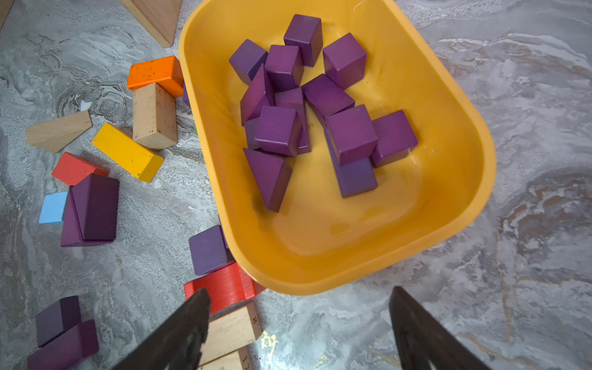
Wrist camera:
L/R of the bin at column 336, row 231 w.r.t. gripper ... right
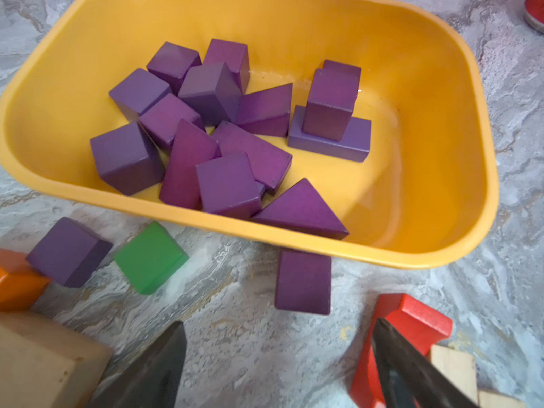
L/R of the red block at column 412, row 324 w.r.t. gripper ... right
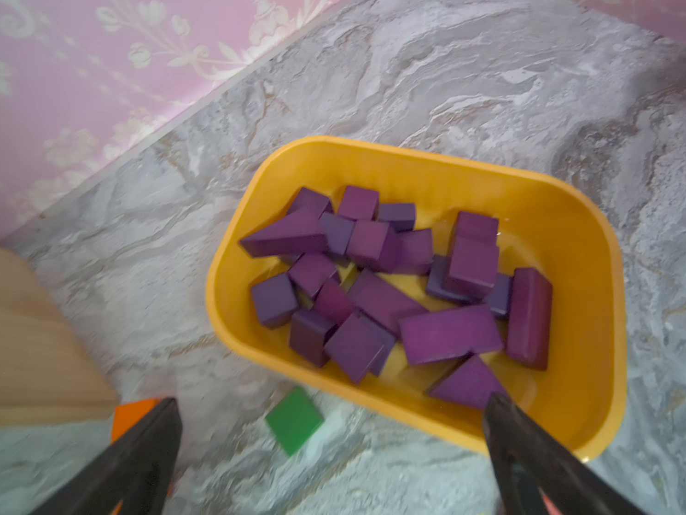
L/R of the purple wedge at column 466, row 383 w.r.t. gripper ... right
